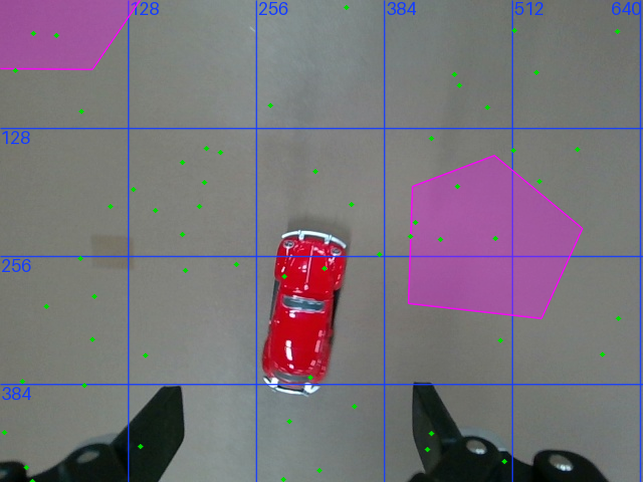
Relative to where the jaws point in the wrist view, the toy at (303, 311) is 13mm up.
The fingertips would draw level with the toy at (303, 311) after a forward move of 82mm.
